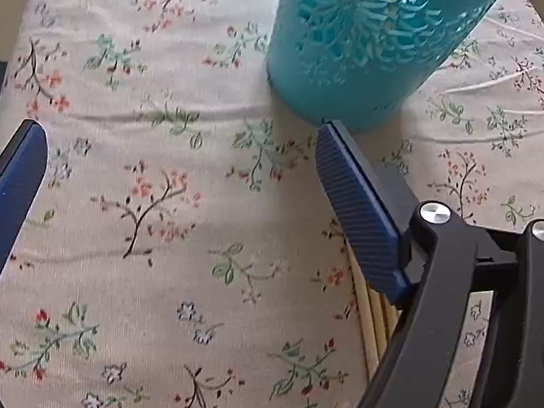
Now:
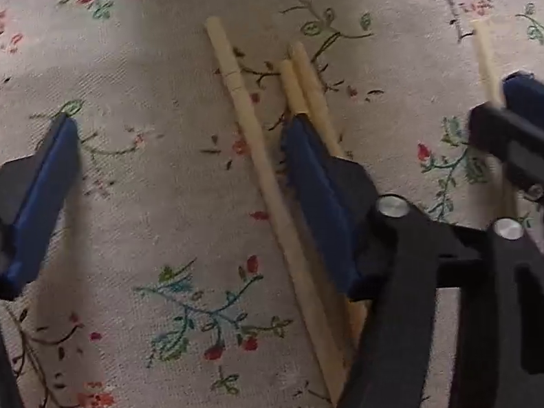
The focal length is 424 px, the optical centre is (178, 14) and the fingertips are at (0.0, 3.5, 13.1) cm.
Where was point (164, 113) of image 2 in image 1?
[291, 255]
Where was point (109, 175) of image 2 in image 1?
[257, 290]
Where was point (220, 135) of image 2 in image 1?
[321, 270]
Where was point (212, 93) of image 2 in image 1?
[320, 246]
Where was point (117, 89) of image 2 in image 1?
[265, 239]
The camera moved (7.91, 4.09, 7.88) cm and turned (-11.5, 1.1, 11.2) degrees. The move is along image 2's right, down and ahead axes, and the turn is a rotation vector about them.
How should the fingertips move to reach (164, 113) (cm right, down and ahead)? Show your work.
Match in image 1: (291, 255)
Lens distortion: too large to triangulate
Estimated depth ≈ 13.1 cm
Right of the camera = (x - centre x) · depth / focal length = (164 - 178) · 13.1 / 424 = -0.4 cm
Down from the camera = (y - centre y) · depth / focal length = (113 - 14) · 13.1 / 424 = 3.1 cm
From the fingertips = (right, down, depth) - fingertips = (-0.4, 3.1, 13.1) - (0.0, 3.5, 13.1) = (-0.4, -0.4, 0.0) cm
Between the fingers? yes
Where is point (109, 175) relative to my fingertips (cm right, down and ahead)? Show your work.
Match in image 1: (257, 290)
Lens distortion: too large to triangulate
Estimated depth ≈ 12.0 cm
Right of the camera ≈ -2.1 cm
Down from the camera ≈ 4.8 cm
From the fingertips = (right, down, depth) - fingertips = (-2.1, 4.8, 12.0) - (0.0, 3.5, 13.1) = (-2.1, 1.3, -1.1) cm
Between the fingers? maybe
